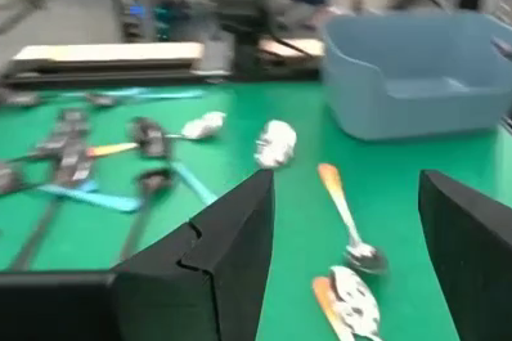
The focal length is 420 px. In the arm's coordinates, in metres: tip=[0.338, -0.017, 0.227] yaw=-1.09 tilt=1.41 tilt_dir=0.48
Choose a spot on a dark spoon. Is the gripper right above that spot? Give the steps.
Dark spoon: pixel (155, 180)
Spot straight below the gripper: below the image
Error right in the image ~ -0.171 m
Error up in the image ~ 0.271 m
Image right, in the arm's axes = (cos(yaw), sin(yaw)) = (cos(-1.09), sin(-1.09)) = (0.462, -0.887)
Image up, in the arm's axes = (-sin(yaw), cos(yaw)) = (0.887, 0.462)
Move = error right * image right + error up * image up = -0.171 * (0.462, -0.887) + 0.271 * (0.887, 0.462) = (0.161, 0.277) m
New position = tip + move = (0.338, -0.017) + (0.161, 0.277) = (0.499, 0.260) m
Distance to move = sqrt(0.161**2 + 0.277**2) = 0.320 m
Lined up (within 0.02 m)? 0.320 >= 0.02, so no
